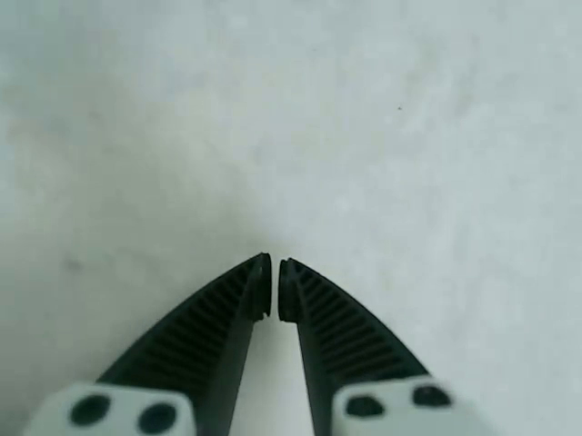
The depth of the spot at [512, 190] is 139 mm.
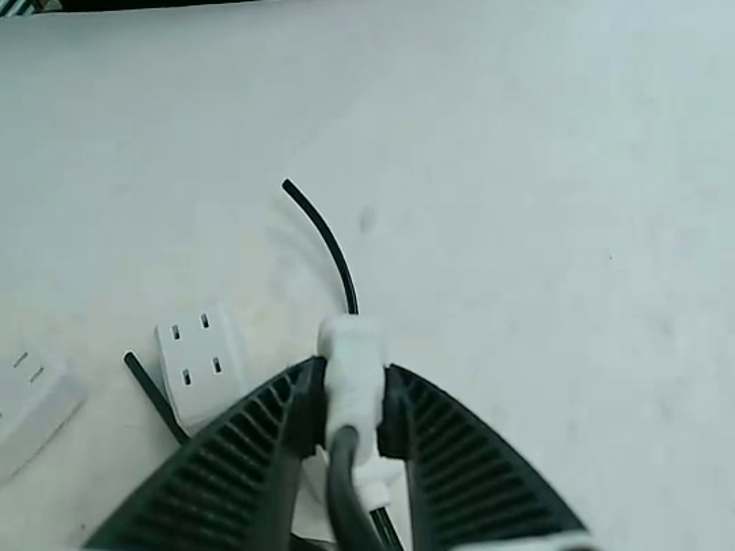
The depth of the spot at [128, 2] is 465 mm.
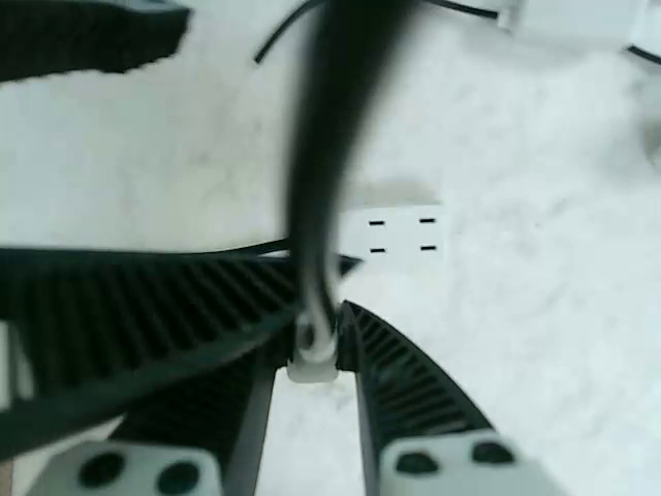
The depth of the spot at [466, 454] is 76 mm.
